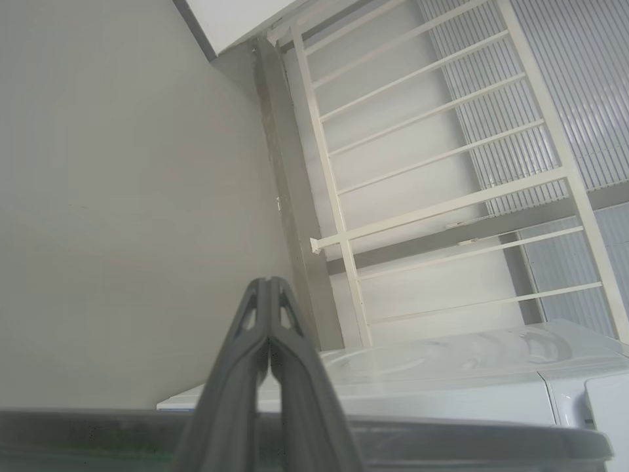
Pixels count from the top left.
Point (67, 215) appears at a camera distance of 569 millimetres.
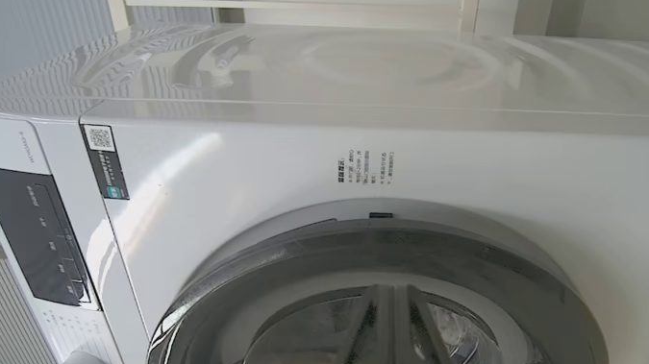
The door at (572, 337) appears at a camera distance of 374 millimetres.
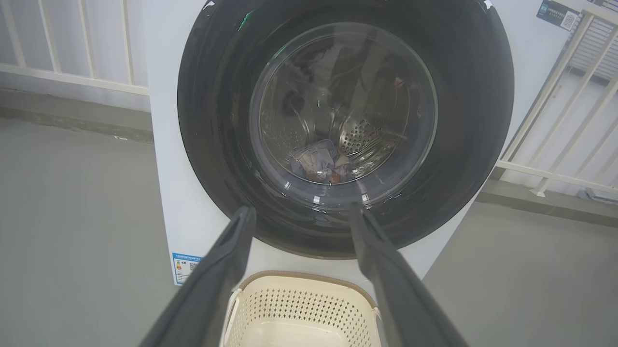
Point (244, 23) appears at a camera distance of 274 millimetres.
